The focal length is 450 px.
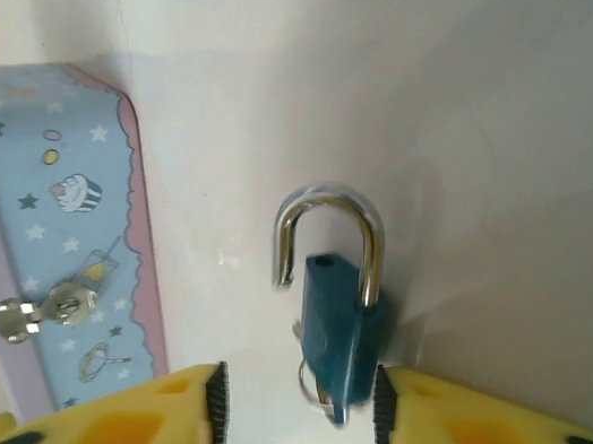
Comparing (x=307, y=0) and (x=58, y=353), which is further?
(x=58, y=353)

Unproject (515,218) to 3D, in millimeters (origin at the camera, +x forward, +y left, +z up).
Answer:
(67, -33, 0)

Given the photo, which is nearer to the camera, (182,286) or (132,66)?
(132,66)

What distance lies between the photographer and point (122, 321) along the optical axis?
21.7 cm

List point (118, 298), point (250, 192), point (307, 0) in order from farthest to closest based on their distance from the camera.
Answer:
point (118, 298)
point (250, 192)
point (307, 0)

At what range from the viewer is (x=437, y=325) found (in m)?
0.084

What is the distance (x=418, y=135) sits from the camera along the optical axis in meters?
0.077

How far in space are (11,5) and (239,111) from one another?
0.337 meters

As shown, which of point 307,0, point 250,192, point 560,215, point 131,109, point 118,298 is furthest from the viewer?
point 118,298

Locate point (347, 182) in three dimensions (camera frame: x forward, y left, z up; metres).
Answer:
(0.094, -0.011, 0.008)

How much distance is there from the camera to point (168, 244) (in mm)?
196

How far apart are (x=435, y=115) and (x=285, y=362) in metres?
0.092

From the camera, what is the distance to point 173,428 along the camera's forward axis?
65 mm

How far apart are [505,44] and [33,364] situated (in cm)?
21.2

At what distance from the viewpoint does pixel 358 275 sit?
0.306 feet

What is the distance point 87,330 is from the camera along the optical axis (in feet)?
0.672

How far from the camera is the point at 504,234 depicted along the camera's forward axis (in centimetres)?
6.9

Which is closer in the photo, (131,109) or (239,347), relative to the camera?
(239,347)

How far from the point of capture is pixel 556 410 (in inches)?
2.72

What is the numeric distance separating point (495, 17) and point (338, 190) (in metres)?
0.039

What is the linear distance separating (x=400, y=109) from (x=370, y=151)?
0.036 feet

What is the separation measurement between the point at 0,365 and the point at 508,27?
0.215 m

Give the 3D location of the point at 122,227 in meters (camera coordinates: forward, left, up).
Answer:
(0.198, 0.078, -0.003)
